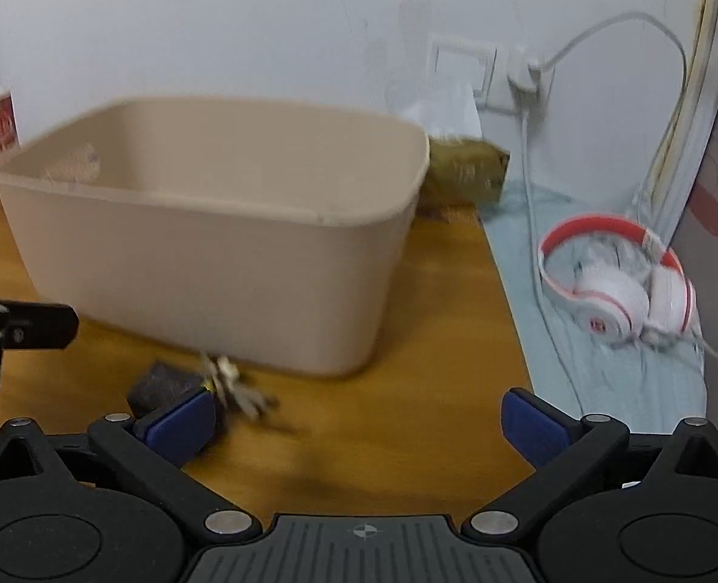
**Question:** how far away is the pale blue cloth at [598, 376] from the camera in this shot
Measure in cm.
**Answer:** 41.5 cm

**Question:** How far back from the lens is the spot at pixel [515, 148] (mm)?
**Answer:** 599 mm

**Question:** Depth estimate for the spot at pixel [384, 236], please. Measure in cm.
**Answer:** 21.0 cm

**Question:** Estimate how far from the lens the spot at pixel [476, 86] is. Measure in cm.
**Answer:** 55.0 cm

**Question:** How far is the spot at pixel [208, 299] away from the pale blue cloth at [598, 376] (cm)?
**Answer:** 38.6 cm

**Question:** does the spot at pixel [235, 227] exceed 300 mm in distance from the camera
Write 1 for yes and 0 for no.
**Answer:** 0

